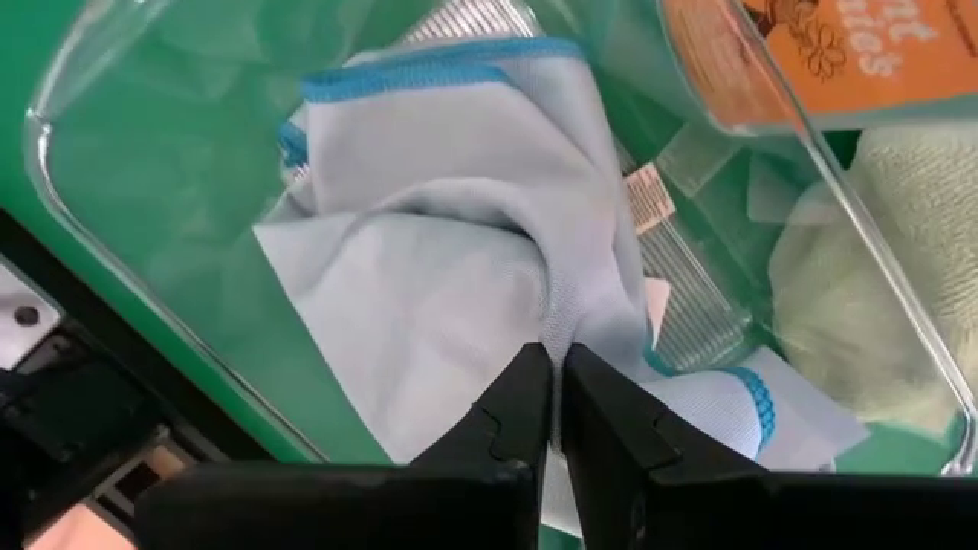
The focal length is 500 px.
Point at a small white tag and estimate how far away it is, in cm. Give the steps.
Position in the image: (650, 200)
Endpoints: (633, 174), (657, 223)
Apparent size = √((657 - 633)² + (223 - 174)²) = 55 px
Physical size ≈ 2.6 cm
Depth = focal length · physical size / apparent size = 500 · 2.6 / 55 = 23.6 cm
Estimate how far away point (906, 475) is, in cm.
3.5
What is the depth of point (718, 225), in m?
0.229
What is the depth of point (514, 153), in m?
0.132
